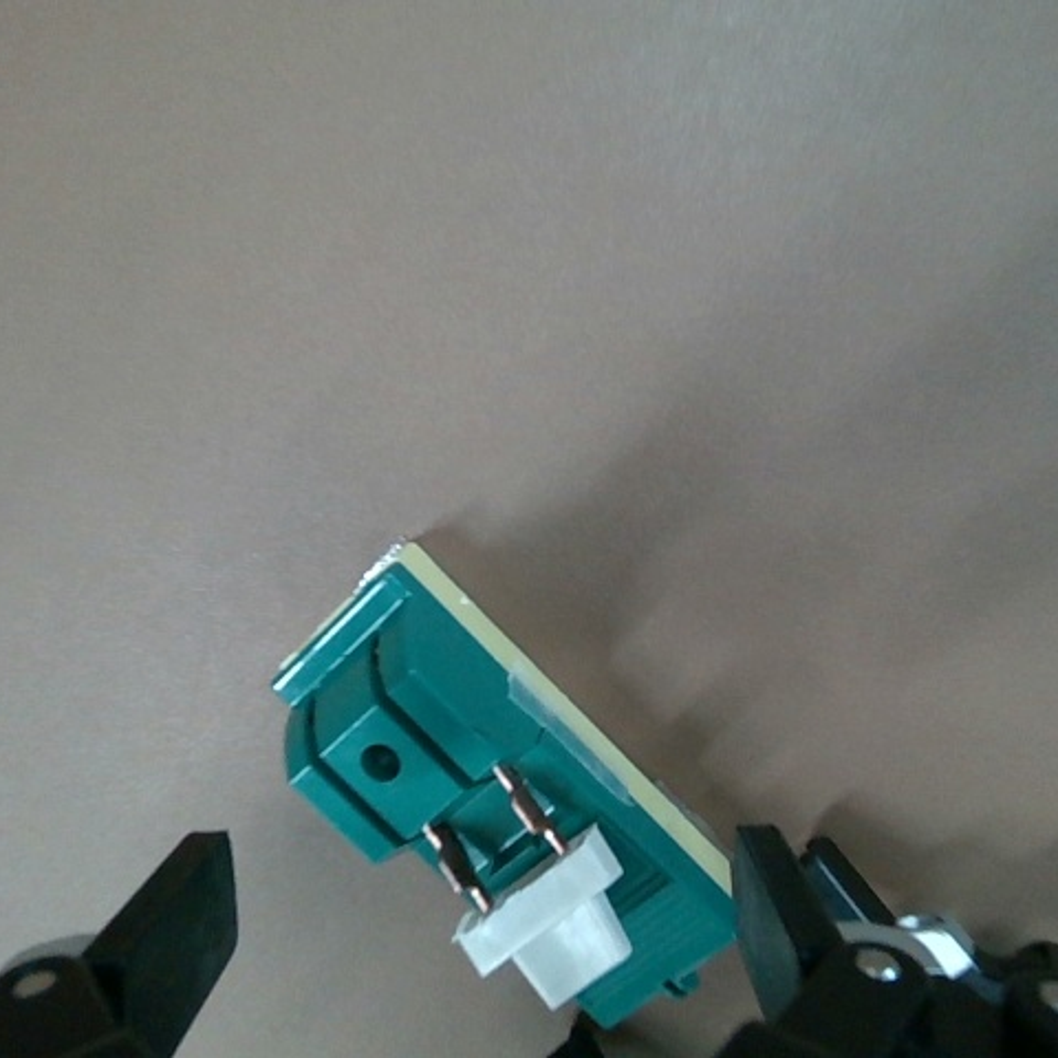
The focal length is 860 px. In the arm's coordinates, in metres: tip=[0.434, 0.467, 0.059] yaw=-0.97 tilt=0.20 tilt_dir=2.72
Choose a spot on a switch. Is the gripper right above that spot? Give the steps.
Switch: at (413, 730)
Where the gripper would land: (509, 787)
Error right in the picture ≈ -0.019 m
Error up in the picture ≈ 0.015 m
Picture right, in the arm's axes = (cos(yaw), sin(yaw)) = (cos(-0.97), sin(-0.97)) = (0.565, -0.825)
Picture up, in the arm's axes = (-sin(yaw), cos(yaw)) = (0.825, 0.565)
Move = error right × picture right + error up × picture up = -0.019 × (0.565, -0.825) + 0.015 × (0.825, 0.565) = (0.002, 0.024) m
Target = tip + move = (0.434, 0.467) + (0.002, 0.024) = (0.436, 0.491) m
Distance to move = √(0.002² + 0.024²) = 0.024 m
Lined up (within 0.02 m)? 0.024 ≥ 0.02, so no
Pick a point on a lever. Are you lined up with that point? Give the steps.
Lever: at (483, 937)
Where the gripper would land: (509, 787)
Error right in the picture ≈ -0.004 m
Error up in the picture ≈ -0.030 m
Picture right, in the arm's axes = (cos(yaw), sin(yaw)) = (cos(-0.97), sin(-0.97)) = (0.565, -0.825)
Picture up, in the arm's axes = (-sin(yaw), cos(yaw)) = (0.825, 0.565)
Move = error right × picture right + error up × picture up = -0.004 × (0.565, -0.825) + (-0.030) × (0.825, 0.565) = (-0.027, -0.014) m
Target = tip + move = (0.434, 0.467) + (-0.027, -0.014) = (0.407, 0.453) m
Distance to move = √((-0.027)² + (-0.014)²) = 0.030 m
Lined up (within 0.02 m)? 0.030 ≥ 0.02, so no
